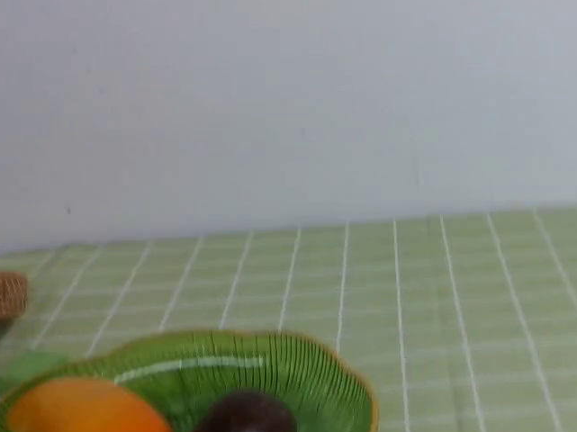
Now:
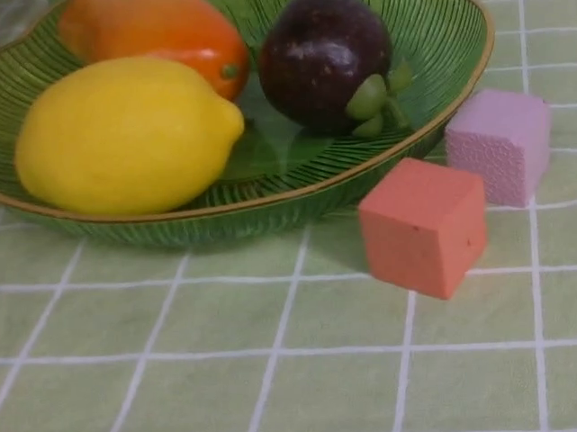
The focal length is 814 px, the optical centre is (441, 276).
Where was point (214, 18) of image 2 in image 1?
[146, 414]
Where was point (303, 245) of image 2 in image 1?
out of view
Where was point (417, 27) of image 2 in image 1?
[316, 396]
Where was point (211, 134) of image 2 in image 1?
out of view
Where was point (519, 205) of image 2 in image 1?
out of view
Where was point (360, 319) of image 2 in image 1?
out of view
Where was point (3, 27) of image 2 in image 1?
out of view
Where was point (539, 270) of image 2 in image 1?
out of view
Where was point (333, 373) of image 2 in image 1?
out of view
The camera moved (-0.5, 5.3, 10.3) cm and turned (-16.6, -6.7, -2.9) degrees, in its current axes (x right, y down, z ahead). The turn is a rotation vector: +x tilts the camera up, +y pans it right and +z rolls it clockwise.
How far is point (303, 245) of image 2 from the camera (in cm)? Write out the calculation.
In image 1: out of view, so can't triangulate
Estimated depth ≈ 34.7 cm
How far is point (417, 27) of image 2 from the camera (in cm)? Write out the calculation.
In image 1: (316, 396)
Lens distortion: small
Without the rotation = (316, 396) rotated by (16.6, 6.7, 2.9) degrees = (413, 154)
Parallax in y = 154 − 27 = 127 px
Pixels from centre = 154 − 276 = -122 px
Depth = (focal length × move down − pixels from centre × move ahead) ÷ parallax = (814 × 5.3 − (-122) × 10.3) ÷ 127 = (4314.2 − (-1256.6)) ÷ 127 = 5570.8 ÷ 127 = 43.9 cm
